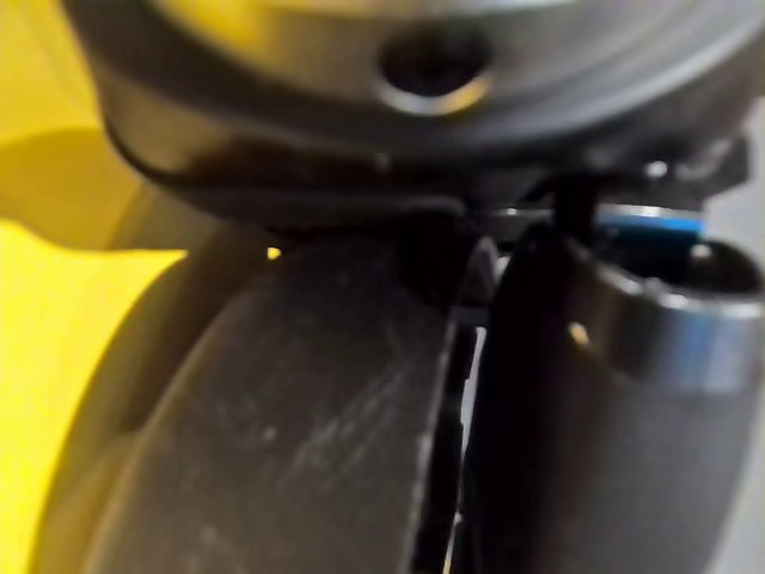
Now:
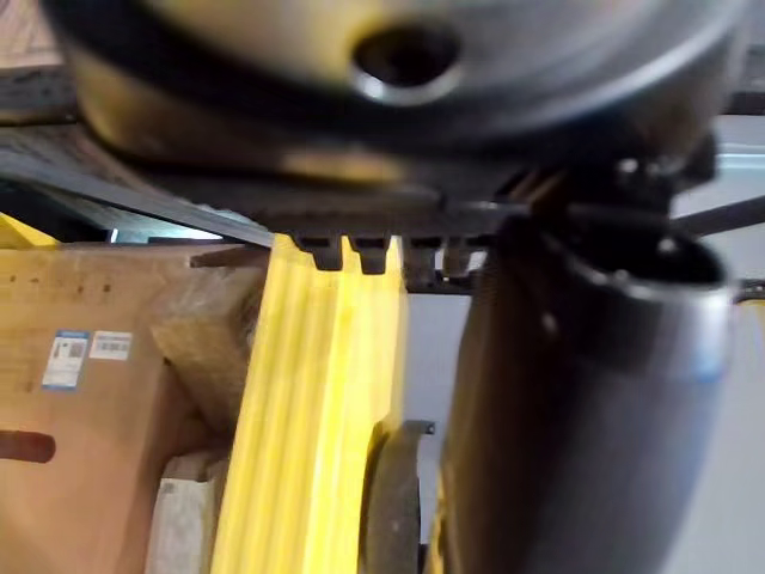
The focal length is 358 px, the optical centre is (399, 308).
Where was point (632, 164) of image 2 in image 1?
moved
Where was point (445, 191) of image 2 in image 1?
on the gripper
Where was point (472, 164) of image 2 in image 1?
on the gripper
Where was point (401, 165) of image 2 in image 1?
moved
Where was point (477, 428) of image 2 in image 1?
on the gripper
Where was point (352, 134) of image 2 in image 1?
moved
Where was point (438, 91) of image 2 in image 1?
moved
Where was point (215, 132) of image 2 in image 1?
moved
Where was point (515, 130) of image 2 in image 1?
moved
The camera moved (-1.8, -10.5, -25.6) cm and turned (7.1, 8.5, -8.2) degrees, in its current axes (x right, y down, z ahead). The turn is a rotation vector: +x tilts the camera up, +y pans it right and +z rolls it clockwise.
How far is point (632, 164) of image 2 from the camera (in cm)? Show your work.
Match in image 1: it moved, so can't triangulate
Estimated depth: about 5.0 cm
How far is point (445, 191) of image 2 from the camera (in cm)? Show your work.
Match in image 1: it moves with the camera, so can't triangulate
Estimated depth: about 5.6 cm
